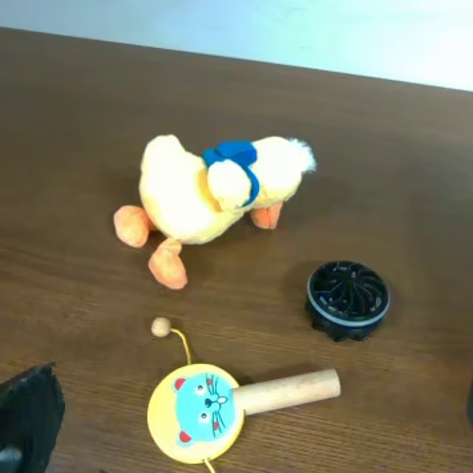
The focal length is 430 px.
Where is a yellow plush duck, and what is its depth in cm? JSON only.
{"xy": [201, 191], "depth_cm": 28.0}
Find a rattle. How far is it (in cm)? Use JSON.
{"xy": [201, 404], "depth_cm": 22.1}
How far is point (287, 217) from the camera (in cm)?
35.4
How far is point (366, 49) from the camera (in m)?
0.558
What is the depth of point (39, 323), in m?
0.262
